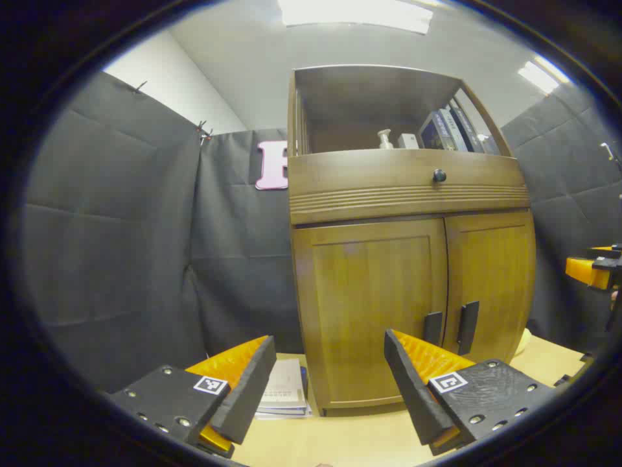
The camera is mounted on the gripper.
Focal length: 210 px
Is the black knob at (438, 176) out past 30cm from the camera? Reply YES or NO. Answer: NO
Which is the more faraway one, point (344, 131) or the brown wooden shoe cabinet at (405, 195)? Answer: Point (344, 131) is deeper.
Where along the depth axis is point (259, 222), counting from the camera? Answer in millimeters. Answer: That's 300mm.
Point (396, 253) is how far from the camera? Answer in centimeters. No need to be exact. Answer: Point (396, 253) sits about 11cm away.
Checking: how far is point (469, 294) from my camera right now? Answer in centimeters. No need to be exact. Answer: Maybe 10cm.
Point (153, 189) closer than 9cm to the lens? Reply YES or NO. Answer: NO
